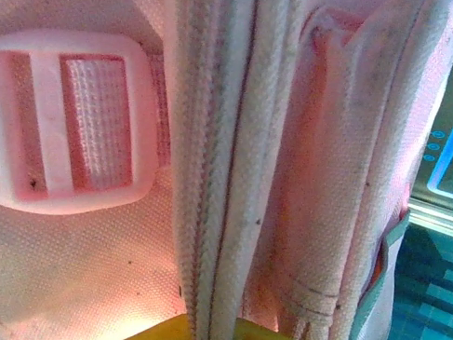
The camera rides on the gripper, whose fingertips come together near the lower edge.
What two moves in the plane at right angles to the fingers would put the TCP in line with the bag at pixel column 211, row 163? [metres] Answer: 0.001 meters left; 0.050 meters up
